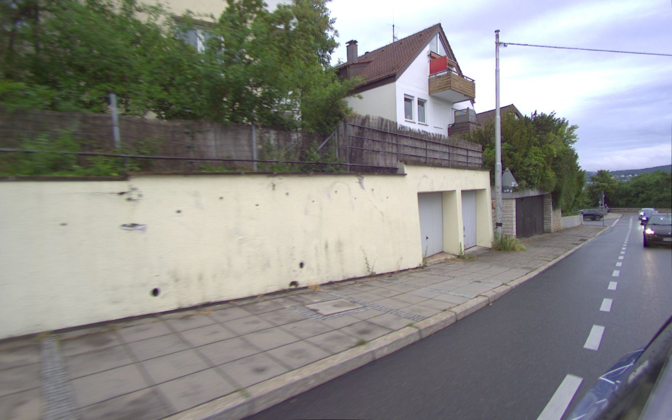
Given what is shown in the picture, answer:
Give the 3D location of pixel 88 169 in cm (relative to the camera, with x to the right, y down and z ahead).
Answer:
(-296, -43, 423)

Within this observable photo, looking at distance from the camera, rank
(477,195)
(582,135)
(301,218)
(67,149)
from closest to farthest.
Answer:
(67,149) < (301,218) < (477,195) < (582,135)

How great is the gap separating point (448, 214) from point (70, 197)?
10138mm

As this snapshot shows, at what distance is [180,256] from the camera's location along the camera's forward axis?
466 cm

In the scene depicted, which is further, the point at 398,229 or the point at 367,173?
the point at 398,229

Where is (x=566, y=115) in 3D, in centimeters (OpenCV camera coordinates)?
(1857, -687, 2748)

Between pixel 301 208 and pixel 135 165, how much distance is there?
262 centimetres

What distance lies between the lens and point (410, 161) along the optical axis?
877 centimetres

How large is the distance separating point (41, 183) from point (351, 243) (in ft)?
16.2

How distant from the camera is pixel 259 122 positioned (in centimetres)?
619

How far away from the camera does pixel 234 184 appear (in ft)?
17.2

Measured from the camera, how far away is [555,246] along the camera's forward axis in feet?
48.5

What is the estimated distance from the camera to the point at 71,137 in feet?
13.9

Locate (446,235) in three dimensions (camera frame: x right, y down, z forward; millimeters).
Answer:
(3808, 926, 11509)

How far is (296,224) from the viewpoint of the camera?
6024 mm

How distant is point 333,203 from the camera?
22.0 ft

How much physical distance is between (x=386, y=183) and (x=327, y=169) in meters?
1.76

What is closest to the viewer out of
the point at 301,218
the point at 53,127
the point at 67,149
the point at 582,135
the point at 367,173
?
the point at 67,149

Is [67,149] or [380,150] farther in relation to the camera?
[380,150]

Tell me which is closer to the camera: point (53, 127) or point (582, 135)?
point (53, 127)

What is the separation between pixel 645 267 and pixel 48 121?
42.4 ft

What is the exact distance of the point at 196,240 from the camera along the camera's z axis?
4813 mm

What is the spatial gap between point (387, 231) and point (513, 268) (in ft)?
12.3
